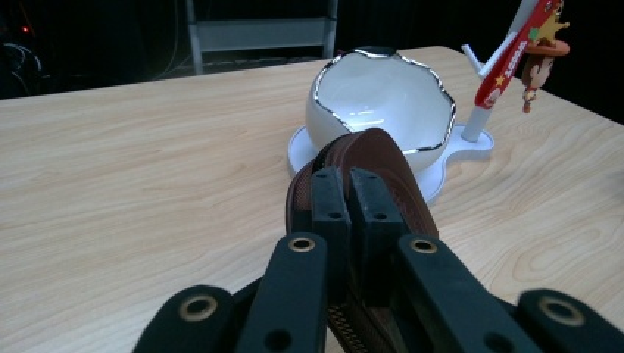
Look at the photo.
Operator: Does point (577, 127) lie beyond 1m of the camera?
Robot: No
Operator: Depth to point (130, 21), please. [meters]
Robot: 1.319
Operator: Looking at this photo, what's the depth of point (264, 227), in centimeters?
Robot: 27.8
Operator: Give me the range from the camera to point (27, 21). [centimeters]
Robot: 142.4
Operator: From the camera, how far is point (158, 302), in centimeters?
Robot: 22.0
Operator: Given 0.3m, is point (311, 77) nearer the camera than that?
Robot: No
